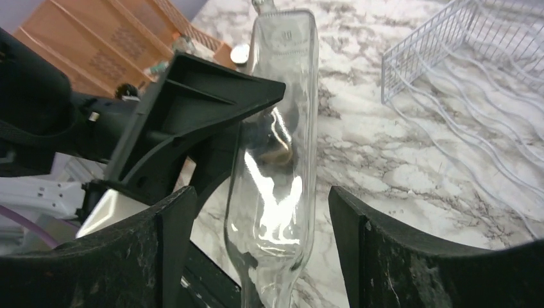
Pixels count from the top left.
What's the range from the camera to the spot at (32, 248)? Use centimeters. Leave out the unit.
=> 71.7
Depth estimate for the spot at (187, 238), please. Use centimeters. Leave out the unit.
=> 13.3
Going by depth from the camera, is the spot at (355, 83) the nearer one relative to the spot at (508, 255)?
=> Nope
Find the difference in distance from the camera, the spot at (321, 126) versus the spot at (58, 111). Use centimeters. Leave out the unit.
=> 36.6
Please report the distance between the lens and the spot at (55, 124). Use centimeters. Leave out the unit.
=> 21.0
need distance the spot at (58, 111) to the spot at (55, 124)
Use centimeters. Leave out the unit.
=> 1.3
